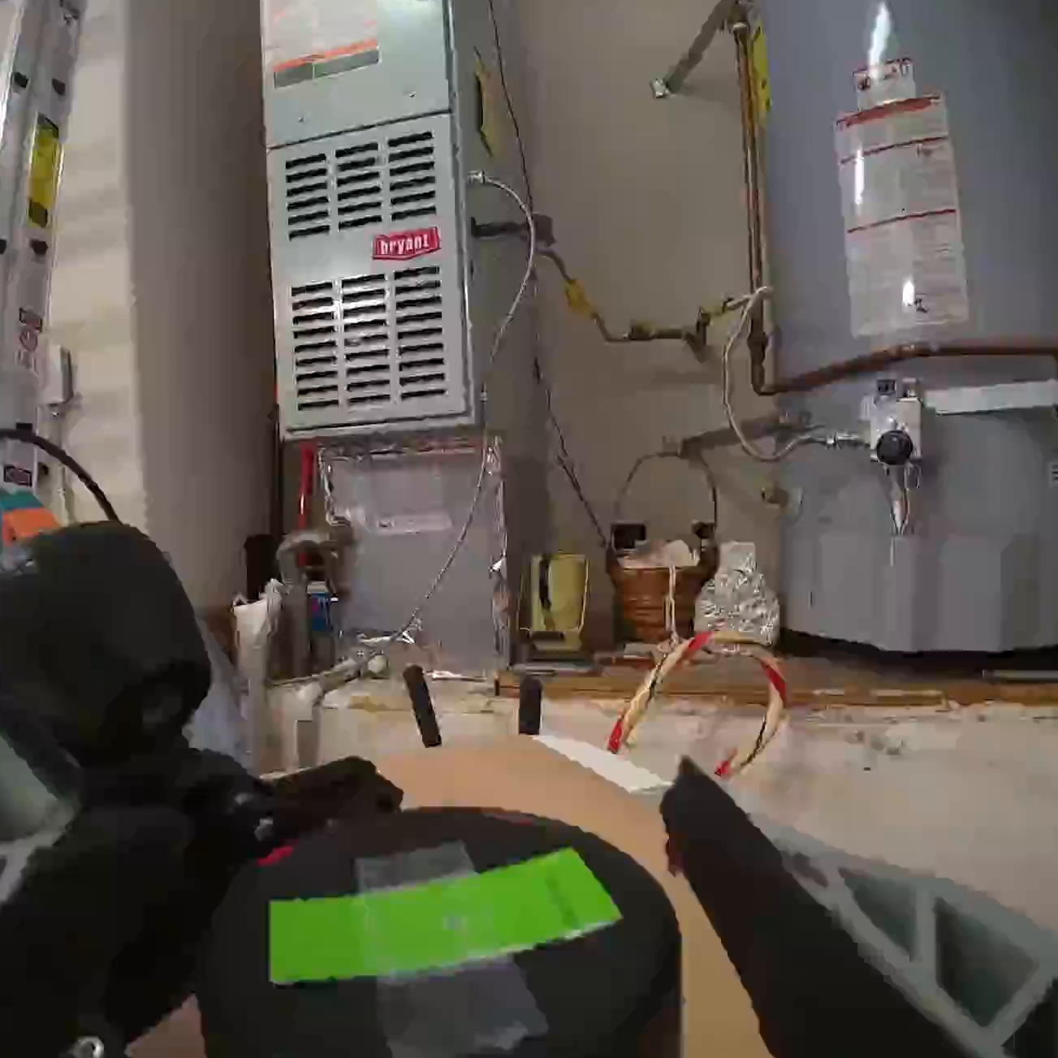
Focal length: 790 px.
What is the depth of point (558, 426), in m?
1.906
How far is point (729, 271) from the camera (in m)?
1.739
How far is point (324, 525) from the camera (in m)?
1.549
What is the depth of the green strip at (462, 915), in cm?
11.5
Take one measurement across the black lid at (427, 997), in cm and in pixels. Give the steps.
Actual size ≈ 6.4 cm
Opposite edges: (199, 997), (679, 997)
Size in the image = 679 - 199 = 480 px
